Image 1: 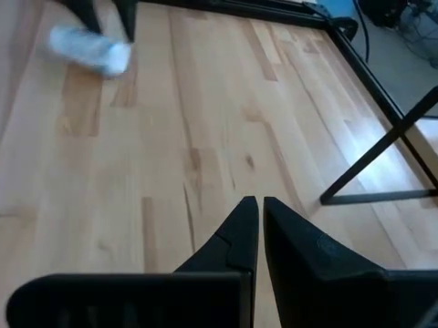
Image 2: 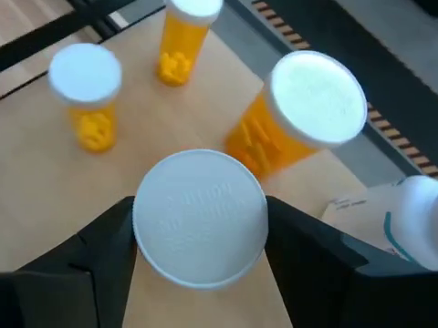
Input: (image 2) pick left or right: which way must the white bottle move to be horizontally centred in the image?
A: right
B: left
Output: B
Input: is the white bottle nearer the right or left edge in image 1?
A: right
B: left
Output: B
